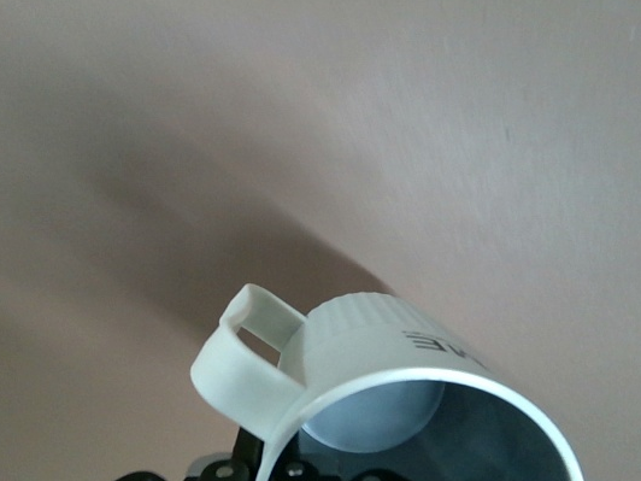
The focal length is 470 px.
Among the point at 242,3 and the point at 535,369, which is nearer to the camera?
the point at 242,3

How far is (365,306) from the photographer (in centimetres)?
17.5

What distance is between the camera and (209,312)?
22.3 cm

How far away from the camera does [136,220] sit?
0.21 m

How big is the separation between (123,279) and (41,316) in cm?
4.9

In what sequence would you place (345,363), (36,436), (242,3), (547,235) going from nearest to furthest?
(345,363) < (242,3) < (547,235) < (36,436)

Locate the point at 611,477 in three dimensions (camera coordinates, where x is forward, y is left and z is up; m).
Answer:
(0.240, -0.151, -0.123)

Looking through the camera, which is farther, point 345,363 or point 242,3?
point 242,3

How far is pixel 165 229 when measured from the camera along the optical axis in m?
0.21

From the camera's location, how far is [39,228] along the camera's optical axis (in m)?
0.21

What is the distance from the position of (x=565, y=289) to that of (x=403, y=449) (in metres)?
0.10

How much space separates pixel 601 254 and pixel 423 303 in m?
0.08

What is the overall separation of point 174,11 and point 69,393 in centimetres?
19.3

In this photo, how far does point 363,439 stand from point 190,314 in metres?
0.10

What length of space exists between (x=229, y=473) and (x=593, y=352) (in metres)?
0.19

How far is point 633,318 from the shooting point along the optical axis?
0.22 metres

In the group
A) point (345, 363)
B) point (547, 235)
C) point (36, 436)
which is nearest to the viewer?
point (345, 363)

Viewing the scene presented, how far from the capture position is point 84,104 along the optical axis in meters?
0.20

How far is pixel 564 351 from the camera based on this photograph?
224 millimetres

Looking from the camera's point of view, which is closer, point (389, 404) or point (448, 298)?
point (389, 404)

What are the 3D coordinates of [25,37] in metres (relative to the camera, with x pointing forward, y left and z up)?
(0.196, 0.125, 0.086)

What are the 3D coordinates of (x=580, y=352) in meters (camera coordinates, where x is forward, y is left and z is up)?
(0.224, -0.124, -0.054)

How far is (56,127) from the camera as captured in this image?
20.4cm
